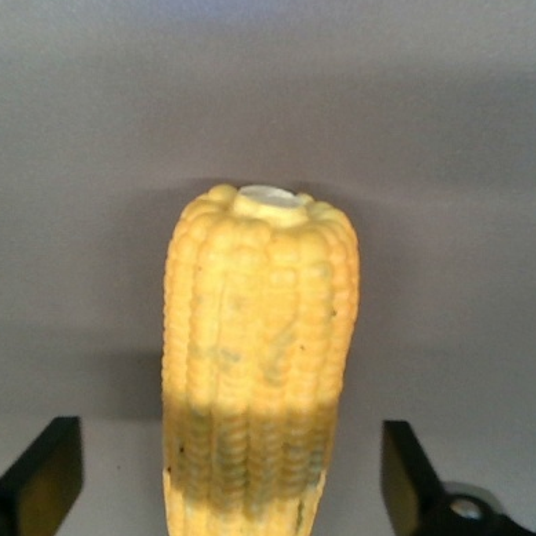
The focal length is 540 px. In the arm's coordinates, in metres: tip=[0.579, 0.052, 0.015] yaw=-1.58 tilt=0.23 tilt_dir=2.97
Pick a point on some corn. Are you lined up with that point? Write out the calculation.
Corn: at (261, 272)
Going straight down, the gripper lands at: (237, 434)
Gap right in the image: about 0.009 m
Gap up in the image: about 0.065 m
Image right, in the arm's axes = (cos(yaw), sin(yaw)) = (cos(-1.58), sin(-1.58)) = (-0.009, -1.000)
Image up, in the arm's axes = (-sin(yaw), cos(yaw)) = (1.000, -0.009)
Move = gap right * image right + gap up * image up = 0.009 * (-0.009, -1.000) + 0.065 * (1.000, -0.009) = (0.065, -0.010) m
Target = tip + move = (0.579, 0.052) + (0.065, -0.010) = (0.644, 0.042) m
Length of the move = sqrt(0.065^2 + (-0.010)^2) = 0.066 m
Lined up (within 0.02 m)? 0.066 >= 0.02, so no
